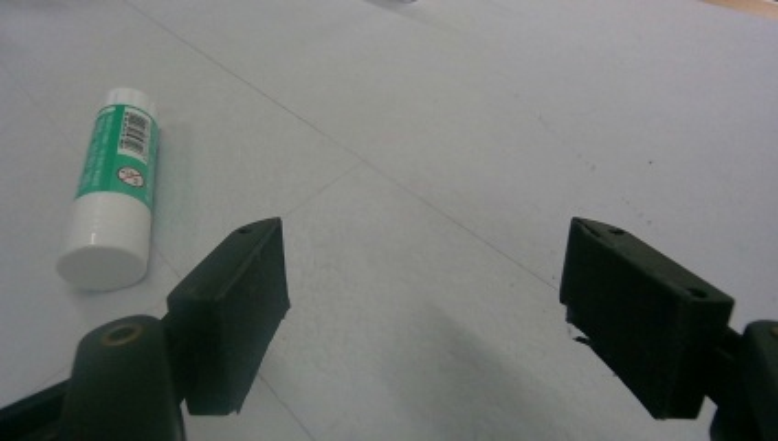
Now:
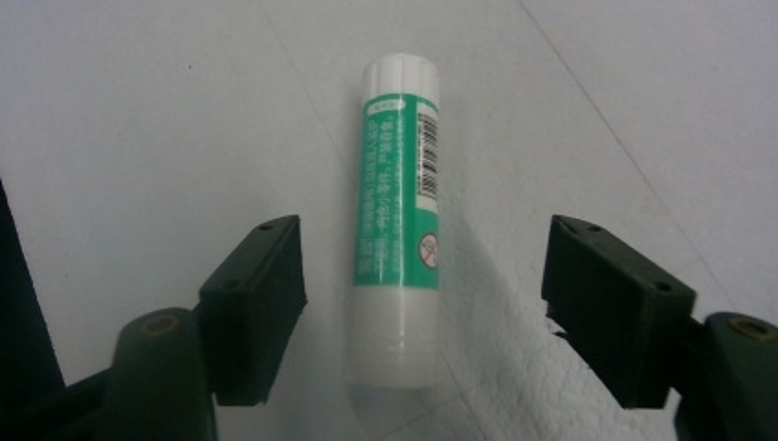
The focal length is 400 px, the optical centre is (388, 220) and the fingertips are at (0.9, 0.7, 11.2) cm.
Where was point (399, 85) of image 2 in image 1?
[113, 100]
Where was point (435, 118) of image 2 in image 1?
[146, 118]
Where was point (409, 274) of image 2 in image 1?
[104, 185]
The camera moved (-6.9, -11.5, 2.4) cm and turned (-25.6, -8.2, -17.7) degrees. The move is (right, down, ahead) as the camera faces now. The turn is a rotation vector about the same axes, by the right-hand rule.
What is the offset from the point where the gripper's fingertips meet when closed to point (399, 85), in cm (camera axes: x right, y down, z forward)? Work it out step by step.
Same point in image 1: (113, 100)
Lens distortion: small
With the camera's turn undone = (113, 100) rotated by (25.6, 8.2, 17.7) degrees = (206, -217)
Parallax in y = -217 − 85 = -302 px
Pixels from centre = -217 − 220 = -437 px
Depth = (focal length × move down − pixels from centre × move ahead) ÷ parallax = (400 × (-11.5) − (-437) × 2.4) ÷ (-302) = (-4600 − (-1048.8)) ÷ (-302) = -3551.2 ÷ (-302) = 11.8 cm
Right of the camera = (x − centre x) × depth ÷ focal length = (399 − 388) × 11.8 ÷ 400 = 0.3 cm
Down from the camera = (y − centre y) × depth ÷ focal length = (85 − 220) × 11.8 ÷ 400 = -4.0 cm
From the fingertips = (right, down, depth) − fingertips = (0.3, -4.0, 11.8) − (0.9, 0.7, 11.2) = (-0.6, -4.7, 0.6) cm
Between the fingers? no
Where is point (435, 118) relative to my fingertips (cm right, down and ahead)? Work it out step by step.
Same point in image 1: (146, 118)
Lens distortion: small
With the camera's turn undone = (146, 118) rotated by (25.6, 8.2, 17.7) degrees = (241, -178)
Parallax in y = -178 − 118 = -296 px
Pixels from centre = -178 − 220 = -398 px
Depth = (focal length × move down − pixels from centre × move ahead) ÷ parallax = (400 × (-11.5) − (-398) × 2.4) ÷ (-296) = (-4600 − (-955.2)) ÷ (-296) = -3644.8 ÷ (-296) = 12.3 cm
Right of the camera = (x − centre x) × depth ÷ focal length = (435 − 388) × 12.3 ÷ 400 = 1.4 cm
Down from the camera = (y − centre y) × depth ÷ focal length = (118 − 220) × 12.3 ÷ 400 = -3.1 cm
From the fingertips = (right, down, depth) − fingertips = (1.4, -3.1, 12.3) − (0.9, 0.7, 11.2) = (0.5, -3.8, 1.1) cm
Between the fingers? no
